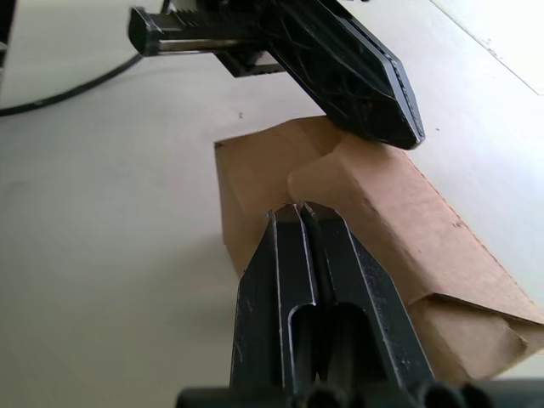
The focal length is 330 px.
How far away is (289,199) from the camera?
0.11 meters

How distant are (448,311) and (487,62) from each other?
264 mm

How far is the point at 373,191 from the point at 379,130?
0.92 inches

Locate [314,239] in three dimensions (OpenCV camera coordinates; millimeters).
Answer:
(10, 8, 76)

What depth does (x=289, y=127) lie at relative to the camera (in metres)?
0.13

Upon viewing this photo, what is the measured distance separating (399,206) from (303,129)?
4.5 cm

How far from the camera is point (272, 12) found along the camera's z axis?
0.393 feet

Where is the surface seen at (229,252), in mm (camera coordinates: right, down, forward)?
(-20, 23, 155)

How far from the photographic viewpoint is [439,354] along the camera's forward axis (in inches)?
3.14

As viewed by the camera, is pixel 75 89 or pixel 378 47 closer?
pixel 378 47

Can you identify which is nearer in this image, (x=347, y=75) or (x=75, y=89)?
(x=347, y=75)

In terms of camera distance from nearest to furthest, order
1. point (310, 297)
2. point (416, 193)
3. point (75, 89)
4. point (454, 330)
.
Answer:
1. point (310, 297)
2. point (454, 330)
3. point (416, 193)
4. point (75, 89)

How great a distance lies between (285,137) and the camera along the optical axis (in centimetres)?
12.5

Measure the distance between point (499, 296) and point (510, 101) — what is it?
0.21 metres

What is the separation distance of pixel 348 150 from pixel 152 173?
0.391 feet

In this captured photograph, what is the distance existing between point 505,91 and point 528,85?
0.94 inches

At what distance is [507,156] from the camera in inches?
8.18

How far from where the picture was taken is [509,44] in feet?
0.93

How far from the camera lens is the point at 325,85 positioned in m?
0.12

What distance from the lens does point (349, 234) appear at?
79 millimetres

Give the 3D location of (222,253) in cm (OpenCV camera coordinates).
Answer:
(-2.5, 2.5, 16.2)

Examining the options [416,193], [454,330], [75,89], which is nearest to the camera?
[454,330]

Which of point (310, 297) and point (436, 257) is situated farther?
point (436, 257)
